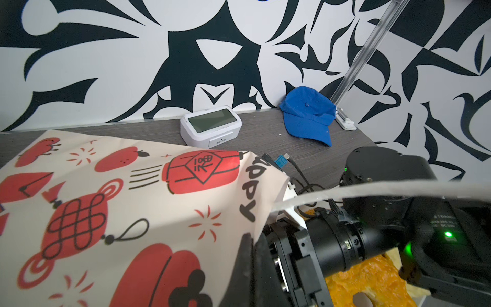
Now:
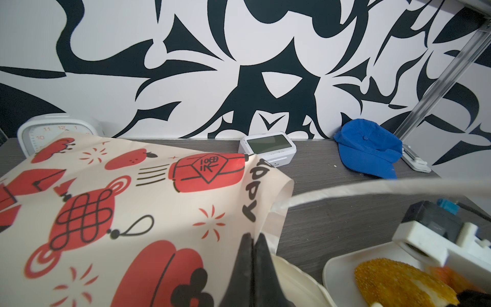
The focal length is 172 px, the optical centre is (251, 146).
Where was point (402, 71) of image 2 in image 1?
[335, 38]
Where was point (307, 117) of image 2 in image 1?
[252, 87]
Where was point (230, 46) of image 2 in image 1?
[149, 6]
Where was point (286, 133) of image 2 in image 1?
[233, 106]
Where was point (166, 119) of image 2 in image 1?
[81, 101]
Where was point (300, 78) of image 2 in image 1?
[240, 47]
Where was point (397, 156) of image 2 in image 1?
[331, 119]
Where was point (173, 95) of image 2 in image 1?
[83, 70]
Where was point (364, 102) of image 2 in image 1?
[304, 70]
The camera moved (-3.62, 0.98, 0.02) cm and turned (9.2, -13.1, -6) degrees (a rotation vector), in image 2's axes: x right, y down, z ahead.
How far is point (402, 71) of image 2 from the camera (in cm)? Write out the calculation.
In image 1: (335, 38)
Lens distortion: small, but non-square pixels can throw off triangulation
Estimated depth ~ 54.4 cm
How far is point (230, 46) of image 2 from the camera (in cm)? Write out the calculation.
In image 1: (149, 6)
Lens distortion: small, but non-square pixels can throw off triangulation
Estimated depth ~ 37.2 cm
